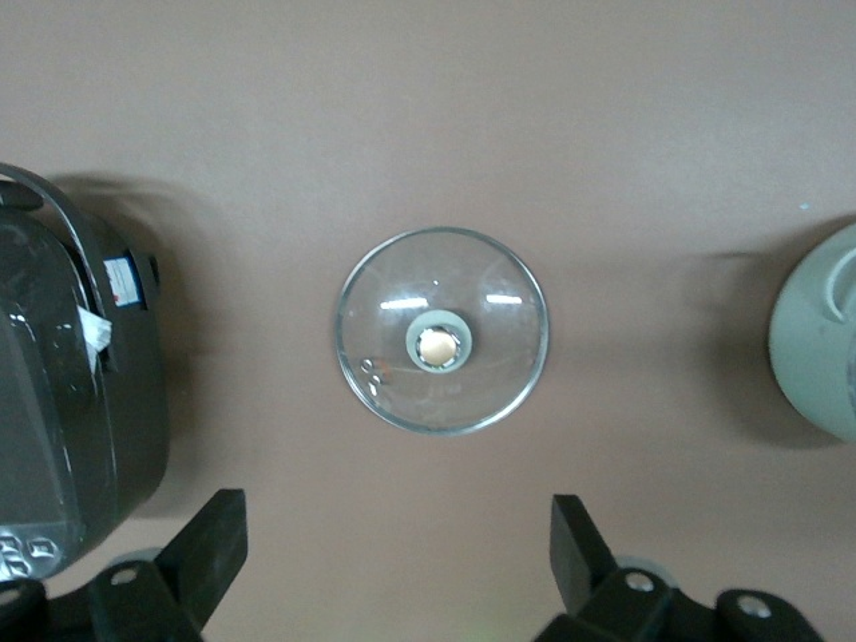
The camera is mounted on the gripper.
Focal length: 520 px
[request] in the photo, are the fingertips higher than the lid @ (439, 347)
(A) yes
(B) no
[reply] (B)
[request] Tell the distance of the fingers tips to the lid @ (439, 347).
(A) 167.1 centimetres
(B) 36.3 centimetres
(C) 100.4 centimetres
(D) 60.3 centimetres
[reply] (B)
